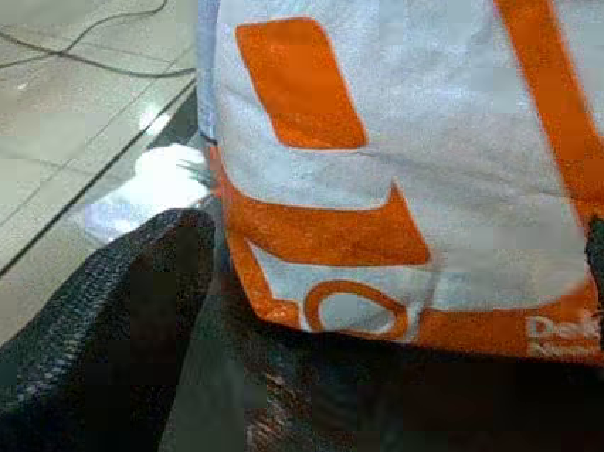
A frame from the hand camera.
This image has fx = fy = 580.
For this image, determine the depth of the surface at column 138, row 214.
Around 41.9cm
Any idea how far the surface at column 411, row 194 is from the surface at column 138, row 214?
Around 24.0cm
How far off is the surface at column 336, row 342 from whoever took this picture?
Around 34.2cm
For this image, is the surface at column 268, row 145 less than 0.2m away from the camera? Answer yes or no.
No
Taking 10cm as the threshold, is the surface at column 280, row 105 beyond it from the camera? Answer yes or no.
Yes
